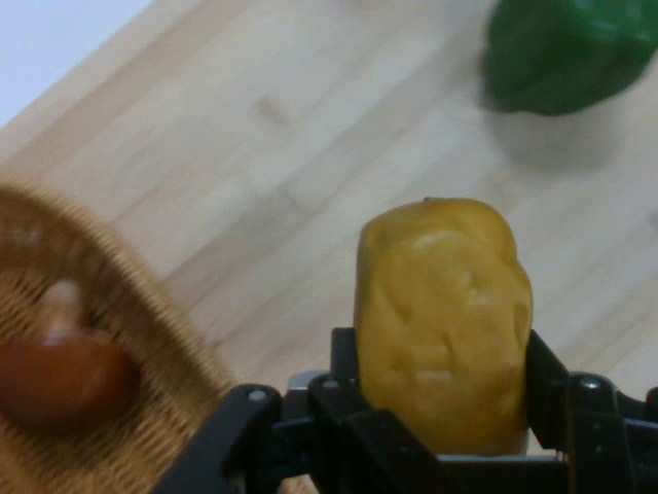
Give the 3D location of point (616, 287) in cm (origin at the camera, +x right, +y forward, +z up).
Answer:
(15.2, 33.3, -2.2)

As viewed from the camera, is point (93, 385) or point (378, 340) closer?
point (378, 340)

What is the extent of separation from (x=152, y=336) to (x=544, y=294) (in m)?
0.206

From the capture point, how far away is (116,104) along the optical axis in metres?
0.367

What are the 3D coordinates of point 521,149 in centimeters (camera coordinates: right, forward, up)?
(10.6, 34.7, 5.4)

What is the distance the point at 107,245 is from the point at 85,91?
13.6 centimetres

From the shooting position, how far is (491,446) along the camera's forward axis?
148 mm

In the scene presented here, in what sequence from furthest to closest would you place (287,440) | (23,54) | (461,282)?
1. (23,54)
2. (461,282)
3. (287,440)

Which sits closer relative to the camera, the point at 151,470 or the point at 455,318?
the point at 455,318

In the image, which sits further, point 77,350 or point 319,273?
point 319,273

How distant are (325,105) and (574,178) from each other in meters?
0.144

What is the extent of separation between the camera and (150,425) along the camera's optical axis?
33.8 centimetres

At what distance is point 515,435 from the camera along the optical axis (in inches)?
5.94

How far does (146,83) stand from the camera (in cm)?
36.7

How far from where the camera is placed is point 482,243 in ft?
0.522

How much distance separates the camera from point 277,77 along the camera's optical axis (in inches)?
14.29

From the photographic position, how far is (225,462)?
4.21 inches

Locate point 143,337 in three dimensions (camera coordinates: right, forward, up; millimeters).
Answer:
(-96, 321, -47)

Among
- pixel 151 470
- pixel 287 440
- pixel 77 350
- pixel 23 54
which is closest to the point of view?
pixel 287 440

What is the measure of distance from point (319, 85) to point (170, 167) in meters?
0.098

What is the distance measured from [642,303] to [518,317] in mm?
213

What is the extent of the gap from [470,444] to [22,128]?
1.077 feet

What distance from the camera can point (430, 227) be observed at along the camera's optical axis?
0.160m
